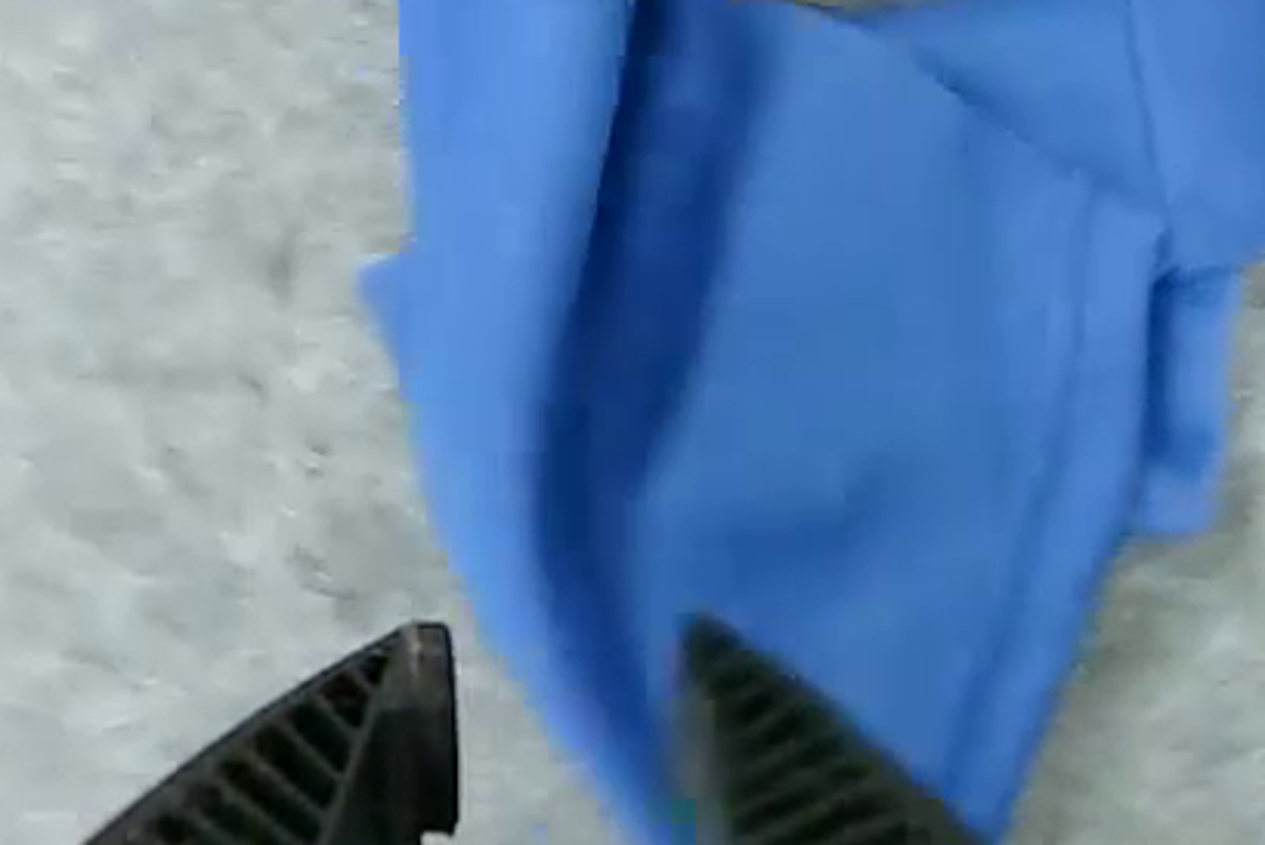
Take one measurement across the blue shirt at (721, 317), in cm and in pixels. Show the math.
Actual span ≈ 16.0 cm
Edge pixels: (378, 317), (1235, 317)
Span in pixels = 1235 - 378 = 857 px
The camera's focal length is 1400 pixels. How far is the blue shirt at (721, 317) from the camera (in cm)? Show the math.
Depth = focal length · actual span / span in pixels = 1400 · 16.0 / 857 = 26.1 cm
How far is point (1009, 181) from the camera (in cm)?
25.8
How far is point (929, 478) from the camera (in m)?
0.253
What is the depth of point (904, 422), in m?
0.254
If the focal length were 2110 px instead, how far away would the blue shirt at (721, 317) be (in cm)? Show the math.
Depth = focal length · actual span / span in pixels = 2110 · 16.0 / 857 = 39.4 cm
